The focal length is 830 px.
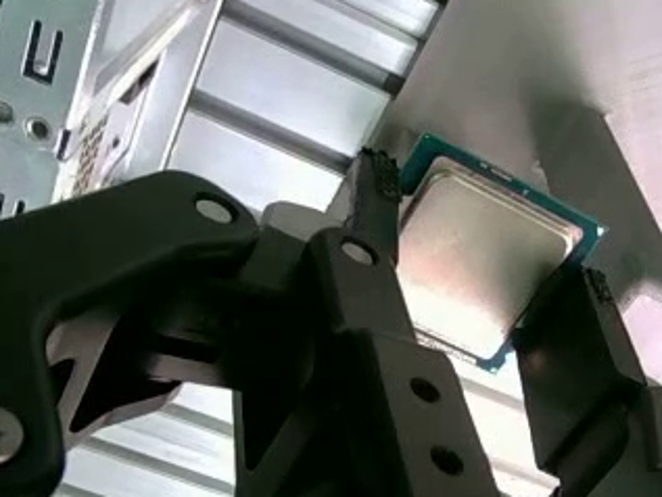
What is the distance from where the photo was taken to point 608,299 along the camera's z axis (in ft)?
0.464

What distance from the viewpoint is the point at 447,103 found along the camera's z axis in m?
0.328

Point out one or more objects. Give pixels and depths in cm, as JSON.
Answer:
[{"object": "cpu", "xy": [487, 259], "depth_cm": 14.6}]

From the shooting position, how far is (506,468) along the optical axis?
424 millimetres

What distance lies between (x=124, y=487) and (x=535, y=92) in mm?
301

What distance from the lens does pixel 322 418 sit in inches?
3.64

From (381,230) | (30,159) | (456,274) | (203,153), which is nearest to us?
(381,230)

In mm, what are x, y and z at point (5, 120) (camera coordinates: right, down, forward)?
(-62, -24, 166)

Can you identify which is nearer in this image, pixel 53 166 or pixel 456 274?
pixel 456 274

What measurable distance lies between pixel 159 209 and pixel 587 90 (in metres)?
0.251

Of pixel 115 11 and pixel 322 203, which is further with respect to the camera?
pixel 322 203

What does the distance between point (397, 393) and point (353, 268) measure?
0.090 ft

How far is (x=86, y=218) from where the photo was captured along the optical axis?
99mm

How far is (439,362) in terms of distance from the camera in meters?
0.093

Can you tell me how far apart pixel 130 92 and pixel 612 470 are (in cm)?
22.2

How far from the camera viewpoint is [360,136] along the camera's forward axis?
0.343 m

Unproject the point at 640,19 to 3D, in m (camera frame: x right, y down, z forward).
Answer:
(0.115, -0.085, 0.303)

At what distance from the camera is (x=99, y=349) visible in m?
0.096
